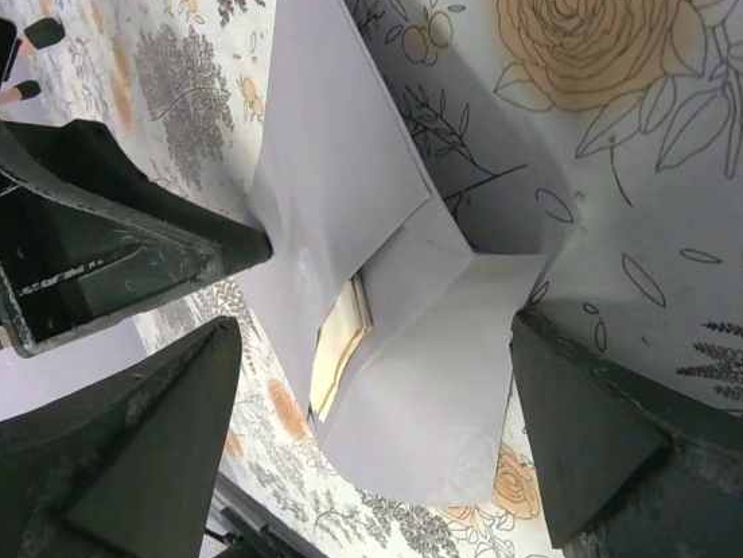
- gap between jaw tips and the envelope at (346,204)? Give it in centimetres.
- 4.8 cm
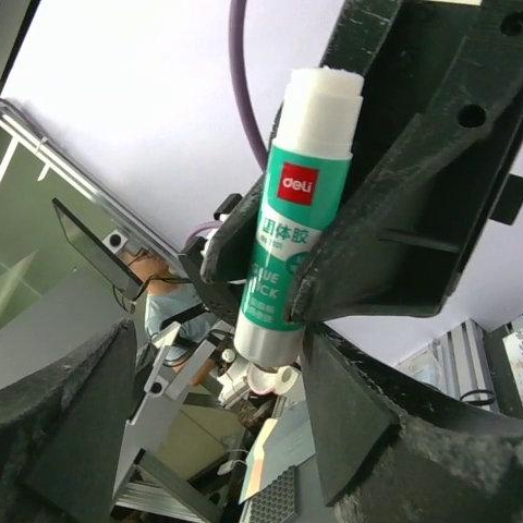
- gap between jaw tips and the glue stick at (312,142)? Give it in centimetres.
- 6.7 cm
